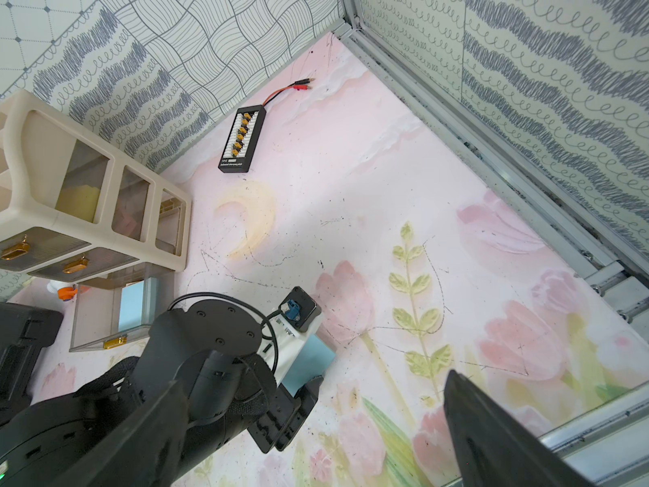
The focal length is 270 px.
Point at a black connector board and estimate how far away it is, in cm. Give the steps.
Pixel: (250, 115)
Edges: (232, 172), (252, 106)
Apparent size = sqrt((252 - 232)^2 + (172 - 106)^2) = 69 px
Actual size: about 14.6 cm
Depth = focal length * actual size / apparent size = 270 * 14.6 / 69 = 57.1 cm
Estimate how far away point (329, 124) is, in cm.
50.6
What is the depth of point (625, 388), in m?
0.255
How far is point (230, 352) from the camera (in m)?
0.182
